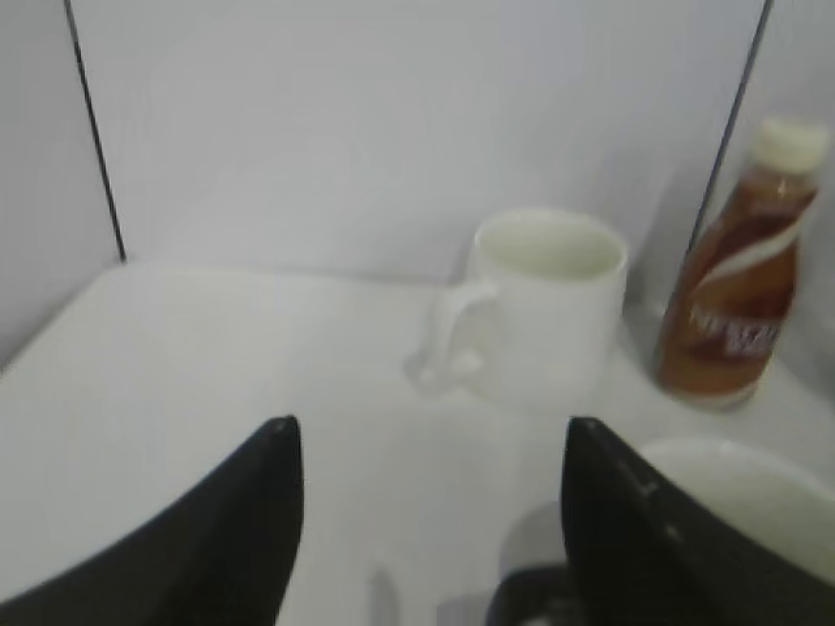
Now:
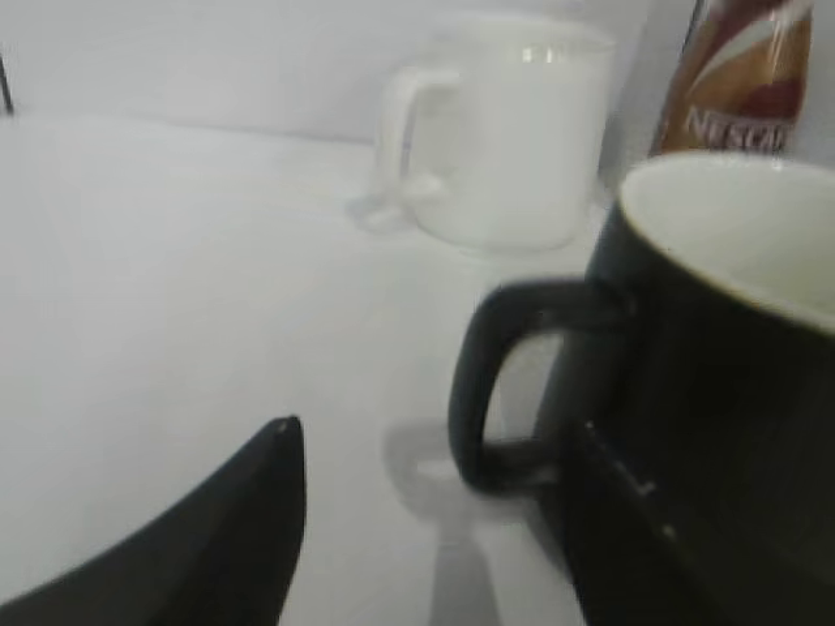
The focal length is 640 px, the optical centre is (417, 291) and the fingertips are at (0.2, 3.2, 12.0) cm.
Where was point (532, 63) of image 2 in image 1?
[553, 289]
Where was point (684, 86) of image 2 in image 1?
[689, 286]
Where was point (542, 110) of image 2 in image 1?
[562, 318]
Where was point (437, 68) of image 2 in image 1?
[480, 285]
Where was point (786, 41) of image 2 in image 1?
[775, 263]
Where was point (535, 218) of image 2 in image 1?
[558, 387]
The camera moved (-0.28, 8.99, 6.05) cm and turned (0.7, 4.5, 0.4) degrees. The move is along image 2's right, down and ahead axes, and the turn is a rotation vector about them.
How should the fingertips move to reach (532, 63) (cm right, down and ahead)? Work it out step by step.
In image 1: (553, 289)
Lens distortion: small
With the camera's turn undone = (553, 289) rotated by (-0.7, -4.5, -0.4) degrees = (501, 296)
Parallax in y = 296 - 63 = 233 px
Pixels from centre = 296 - 291 = 5 px
Depth = (focal length * move down - pixels from centre * move ahead) / parallax = (640 * 8.99 - 5 * 6.05) / 233 = (5753.6 - 30.25) / 233 = 5723.35 / 233 = 24.6 cm
Right of the camera = (x - centre x) * depth / focal length = (532 - 417) * 24.6 / 640 = 4.4 cm
Down from the camera = (y - centre y) * depth / focal length = (63 - 291) * 24.6 / 640 = -8.8 cm
From the fingertips = (right, down, depth) - fingertips = (4.4, -8.8, 24.6) - (0.2, 3.2, 12.0) = (4.2, -12.0, 12.6) cm
Would the fingertips close on that exact spot? no
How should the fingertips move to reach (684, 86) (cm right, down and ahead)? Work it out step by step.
In image 1: (689, 286)
Lens distortion: small
With the camera's turn undone = (689, 286) rotated by (-0.7, -4.5, -0.4) degrees = (631, 292)
Parallax in y = 292 - 86 = 206 px
Pixels from centre = 292 - 291 = 1 px
Depth = (focal length * move down - pixels from centre * move ahead) / parallax = (640 * 8.99 - 1 * 6.05) / 206 = (5753.6 - 6.05) / 206 = 5747.55 / 206 = 27.9 cm
Right of the camera ~ 11.5 cm
Down from the camera ~ -8.8 cm
From the fingertips = (right, down, depth) - fingertips = (11.5, -8.8, 27.9) - (0.2, 3.2, 12.0) = (11.3, -12.0, 15.9) cm
Would the fingertips close on that exact spot? no
